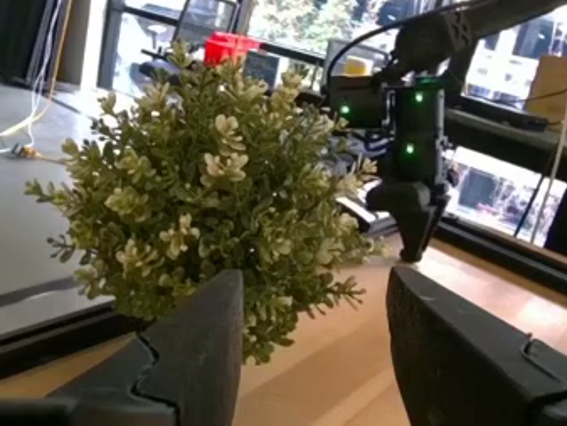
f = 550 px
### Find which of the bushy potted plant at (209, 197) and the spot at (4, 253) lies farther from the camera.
the spot at (4, 253)

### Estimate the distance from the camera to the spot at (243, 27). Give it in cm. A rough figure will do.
roughly 330 cm

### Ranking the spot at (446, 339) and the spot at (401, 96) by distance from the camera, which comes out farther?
the spot at (401, 96)

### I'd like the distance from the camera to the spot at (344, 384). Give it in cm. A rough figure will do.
roughly 42 cm

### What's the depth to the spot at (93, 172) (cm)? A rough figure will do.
roughly 29 cm

